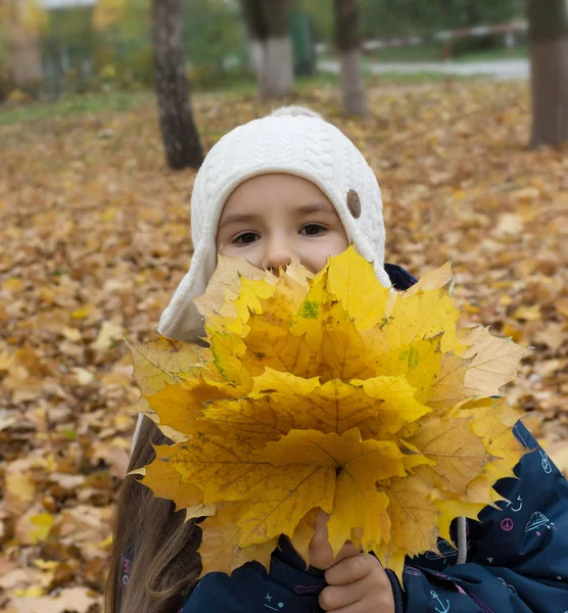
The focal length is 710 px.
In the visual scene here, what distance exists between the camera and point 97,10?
2105cm

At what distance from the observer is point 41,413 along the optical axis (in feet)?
11.6

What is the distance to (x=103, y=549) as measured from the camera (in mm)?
2738

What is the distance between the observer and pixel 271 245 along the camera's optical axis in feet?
4.56

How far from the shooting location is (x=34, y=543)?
2.79 meters

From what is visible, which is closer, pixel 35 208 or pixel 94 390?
pixel 94 390

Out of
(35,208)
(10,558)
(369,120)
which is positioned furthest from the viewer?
(369,120)

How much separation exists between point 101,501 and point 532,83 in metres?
7.07

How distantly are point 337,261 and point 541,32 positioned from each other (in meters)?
8.05

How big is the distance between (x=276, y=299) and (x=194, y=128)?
8.49 metres

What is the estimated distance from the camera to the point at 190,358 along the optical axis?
101 cm

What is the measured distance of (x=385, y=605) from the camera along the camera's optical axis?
1.08m

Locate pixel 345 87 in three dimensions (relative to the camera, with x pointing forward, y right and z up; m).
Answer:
(11.41, 1.00, 3.53)

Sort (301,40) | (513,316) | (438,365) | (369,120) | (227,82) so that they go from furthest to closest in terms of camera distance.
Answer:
1. (301,40)
2. (227,82)
3. (369,120)
4. (513,316)
5. (438,365)

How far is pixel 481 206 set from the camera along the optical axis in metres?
6.10

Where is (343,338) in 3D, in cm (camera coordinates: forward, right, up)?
(82, 7, -4)

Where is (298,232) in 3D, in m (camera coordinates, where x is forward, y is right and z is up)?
(1.46, 0.03, 0.15)

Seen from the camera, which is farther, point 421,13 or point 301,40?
point 421,13

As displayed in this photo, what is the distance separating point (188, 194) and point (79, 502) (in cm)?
525

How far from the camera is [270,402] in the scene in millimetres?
808

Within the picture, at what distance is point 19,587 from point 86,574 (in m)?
0.24

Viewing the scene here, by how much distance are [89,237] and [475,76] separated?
1340 cm

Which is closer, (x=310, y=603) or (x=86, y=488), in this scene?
(x=310, y=603)
